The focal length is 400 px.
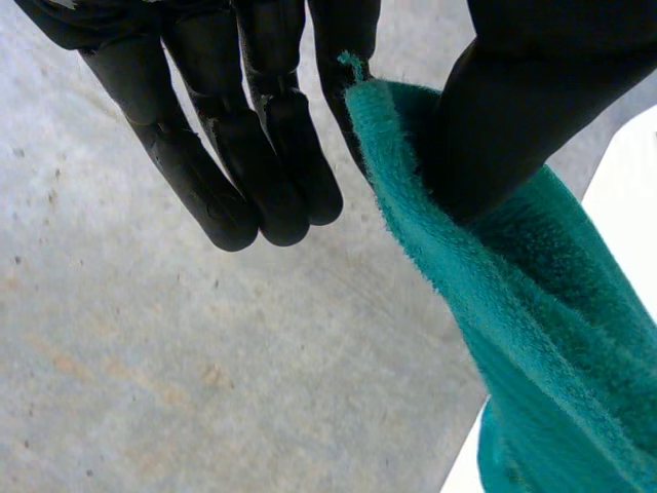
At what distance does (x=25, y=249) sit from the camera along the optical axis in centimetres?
59.7

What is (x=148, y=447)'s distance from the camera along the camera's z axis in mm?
578

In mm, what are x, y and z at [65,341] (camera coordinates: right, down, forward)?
(-386, 134, 583)

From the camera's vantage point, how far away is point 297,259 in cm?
68.2

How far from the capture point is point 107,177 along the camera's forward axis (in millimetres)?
642

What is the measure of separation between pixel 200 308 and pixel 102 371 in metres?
0.163

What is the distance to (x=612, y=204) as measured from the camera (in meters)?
0.735

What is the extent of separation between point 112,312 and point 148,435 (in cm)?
18.9

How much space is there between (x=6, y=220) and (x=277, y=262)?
41.1 cm

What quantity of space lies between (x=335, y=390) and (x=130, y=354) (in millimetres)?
318

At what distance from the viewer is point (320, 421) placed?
0.636 metres

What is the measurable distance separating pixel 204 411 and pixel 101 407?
0.476 feet

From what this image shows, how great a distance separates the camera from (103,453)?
0.565 m

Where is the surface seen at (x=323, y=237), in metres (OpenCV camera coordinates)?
(-0.010, -0.021, 0.700)

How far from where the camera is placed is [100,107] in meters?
0.664

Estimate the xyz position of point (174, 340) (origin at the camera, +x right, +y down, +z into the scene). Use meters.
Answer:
(-0.238, 0.139, 0.614)

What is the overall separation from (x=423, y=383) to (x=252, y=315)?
312 millimetres

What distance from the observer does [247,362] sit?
0.631m
